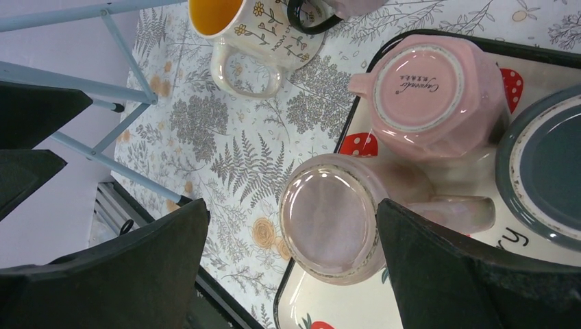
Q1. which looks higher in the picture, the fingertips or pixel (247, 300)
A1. The fingertips.

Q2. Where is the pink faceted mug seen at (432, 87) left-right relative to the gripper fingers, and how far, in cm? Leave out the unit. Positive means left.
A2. -7.5

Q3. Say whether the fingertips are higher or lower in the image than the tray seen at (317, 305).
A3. Higher.

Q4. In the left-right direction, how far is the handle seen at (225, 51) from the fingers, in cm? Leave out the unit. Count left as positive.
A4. +6.2

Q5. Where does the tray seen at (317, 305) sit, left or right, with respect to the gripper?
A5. right

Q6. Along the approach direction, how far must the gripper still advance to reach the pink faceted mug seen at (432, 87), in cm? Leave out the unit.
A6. 5.2

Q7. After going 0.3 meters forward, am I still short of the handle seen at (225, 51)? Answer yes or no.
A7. No.

